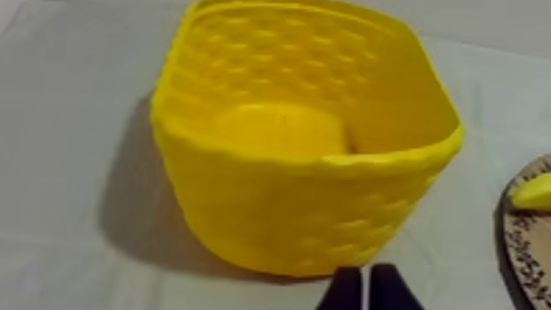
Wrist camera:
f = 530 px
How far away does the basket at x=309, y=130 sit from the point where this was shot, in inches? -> Depth: 18.9 in.
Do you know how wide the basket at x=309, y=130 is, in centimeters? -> Probably around 17.2 cm.
